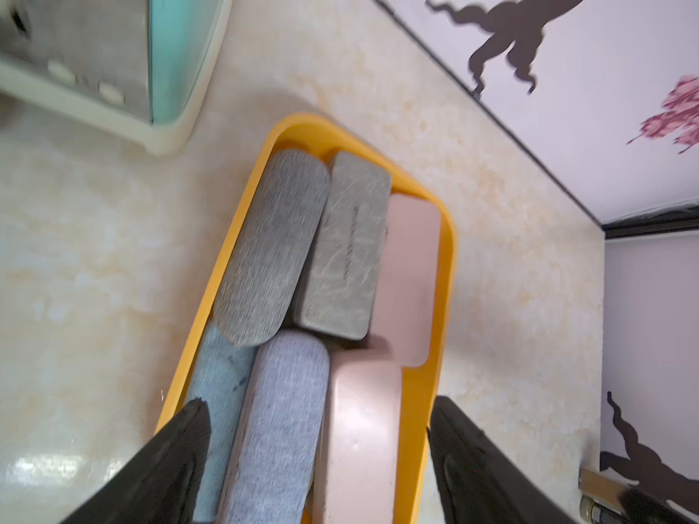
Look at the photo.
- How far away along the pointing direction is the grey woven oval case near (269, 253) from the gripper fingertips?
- 14.0 centimetres
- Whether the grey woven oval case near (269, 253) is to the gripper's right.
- nope
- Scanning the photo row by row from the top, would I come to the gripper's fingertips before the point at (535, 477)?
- yep
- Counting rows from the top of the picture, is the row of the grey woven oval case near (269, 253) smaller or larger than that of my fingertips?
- smaller
